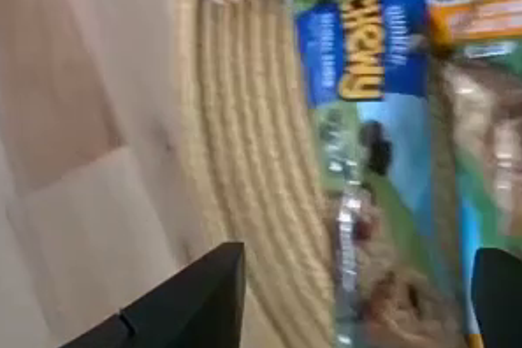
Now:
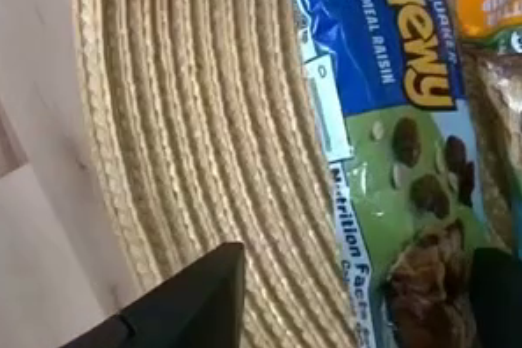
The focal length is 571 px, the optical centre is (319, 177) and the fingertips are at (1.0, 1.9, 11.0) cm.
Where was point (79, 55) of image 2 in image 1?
[174, 60]
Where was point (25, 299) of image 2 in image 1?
[114, 257]
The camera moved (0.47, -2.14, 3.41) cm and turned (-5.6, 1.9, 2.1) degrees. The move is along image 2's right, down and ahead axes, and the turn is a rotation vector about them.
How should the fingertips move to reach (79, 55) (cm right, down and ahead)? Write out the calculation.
Same point in image 1: (174, 60)
Lens distortion: small
With the camera's turn undone = (174, 60) rotated by (5.6, -1.9, -2.1) degrees = (144, 5)
Shift in x = 144 - 79 = 65 px
Pixels from centre = 144 - 319 = -175 px
Depth = (focal length * move right - pixels from centre * move ahead) / shift = (571 * 0.47 - (-175) * 3.41) / 65 = (268.37 - (-596.75)) / 65 = 865.12 / 65 = 13.3 cm
Right of the camera = (x - centre x) * depth / focal length = (79 - 319) * 13.3 / 571 = -5.6 cm
Down from the camera = (y - centre y) * depth / focal length = (55 - 177) * 13.3 / 571 = -2.8 cm
From the fingertips = (right, down, depth) - fingertips = (-5.6, -2.8, 13.3) - (1.0, 1.9, 11.0) = (-6.6, -4.7, 2.3) cm
Would closing now pinch that exact spot? no
